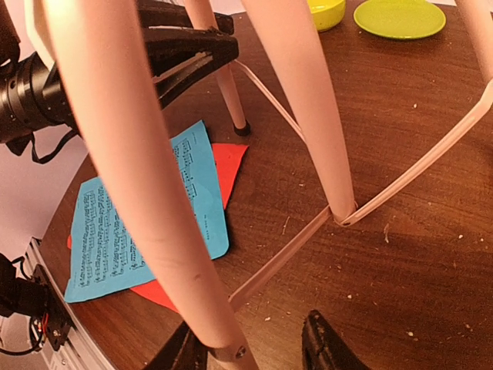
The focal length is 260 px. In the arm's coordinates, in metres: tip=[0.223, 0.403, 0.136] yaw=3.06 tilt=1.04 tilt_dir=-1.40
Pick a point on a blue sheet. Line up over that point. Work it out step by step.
Blue sheet: at (108, 265)
Where the gripper would land: (254, 323)
Gap right in the image ≈ -0.267 m
Gap up in the image ≈ 0.072 m
Image right, in the arm's axes = (cos(yaw), sin(yaw)) = (cos(3.06), sin(3.06)) = (-0.997, 0.082)
Image up, in the arm's axes = (-sin(yaw), cos(yaw)) = (-0.082, -0.997)
Move = gap right · image right + gap up · image up = -0.267 · (-0.997, 0.082) + 0.072 · (-0.082, -0.997) = (0.260, -0.094) m
New position = tip + move = (0.223, 0.403) + (0.260, -0.094) = (0.483, 0.309) m
Length of the move = √(0.260² + (-0.094)²) = 0.276 m
Already lined up (within 0.02 m)? 0.276 ≥ 0.02, so no
